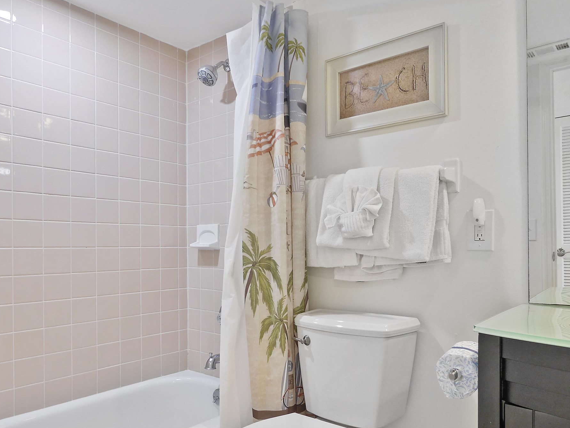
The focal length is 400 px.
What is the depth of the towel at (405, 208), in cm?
135.9
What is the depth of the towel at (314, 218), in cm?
153.7
